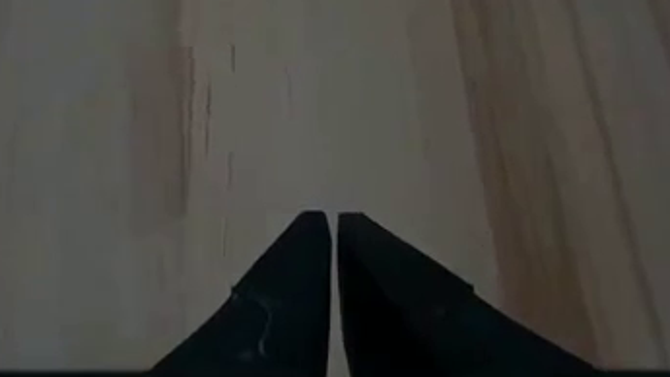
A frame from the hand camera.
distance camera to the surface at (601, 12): 27 centimetres
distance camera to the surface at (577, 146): 25 centimetres
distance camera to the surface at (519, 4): 27 centimetres
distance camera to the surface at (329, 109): 25 centimetres
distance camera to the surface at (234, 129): 24 centimetres
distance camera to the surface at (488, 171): 24 centimetres
